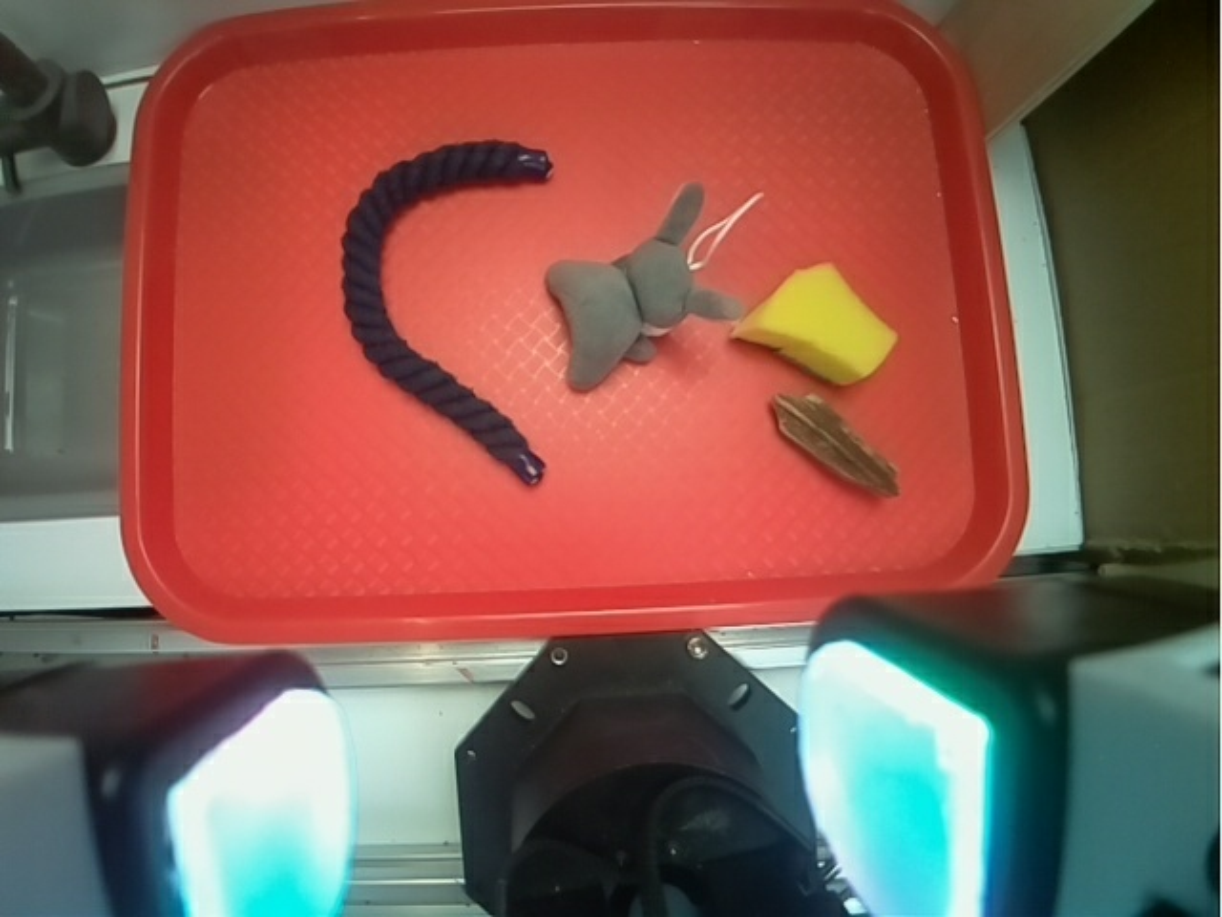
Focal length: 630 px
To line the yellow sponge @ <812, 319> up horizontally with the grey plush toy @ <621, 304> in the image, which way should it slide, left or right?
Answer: Left
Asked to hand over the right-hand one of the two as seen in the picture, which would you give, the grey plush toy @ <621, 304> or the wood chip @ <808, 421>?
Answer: The wood chip
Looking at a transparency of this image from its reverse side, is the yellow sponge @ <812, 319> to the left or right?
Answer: Left
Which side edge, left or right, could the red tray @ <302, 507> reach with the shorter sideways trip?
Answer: Left
